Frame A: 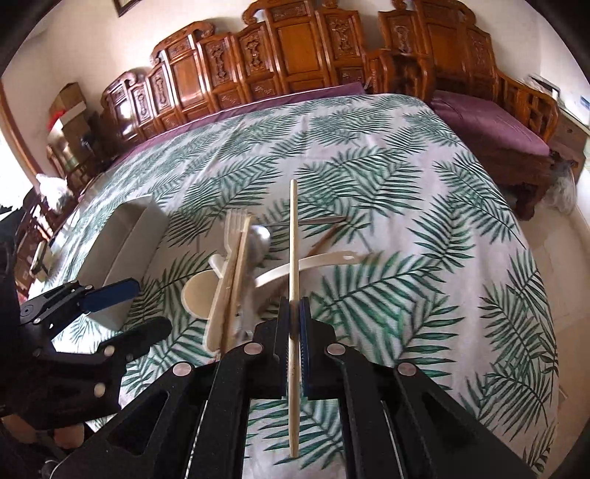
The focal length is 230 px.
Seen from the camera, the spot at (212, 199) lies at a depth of 13.1 in.
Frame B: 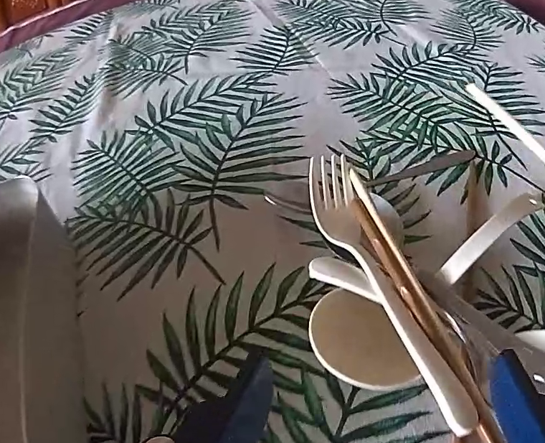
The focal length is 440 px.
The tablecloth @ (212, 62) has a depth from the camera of 15.4 in.
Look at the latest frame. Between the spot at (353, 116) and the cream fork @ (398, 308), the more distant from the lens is the spot at (353, 116).
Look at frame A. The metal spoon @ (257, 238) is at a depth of 9.4 in.
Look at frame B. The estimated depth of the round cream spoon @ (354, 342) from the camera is 6.8 in.
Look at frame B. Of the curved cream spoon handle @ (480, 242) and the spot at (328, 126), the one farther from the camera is the spot at (328, 126).
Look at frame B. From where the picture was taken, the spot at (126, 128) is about 13.3 in away.
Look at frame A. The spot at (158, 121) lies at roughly 47.9 in from the camera.
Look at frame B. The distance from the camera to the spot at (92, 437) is 7.1 in.
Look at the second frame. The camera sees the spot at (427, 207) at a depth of 9.7 in.
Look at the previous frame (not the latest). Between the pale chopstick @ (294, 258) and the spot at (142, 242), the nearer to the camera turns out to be the pale chopstick @ (294, 258).
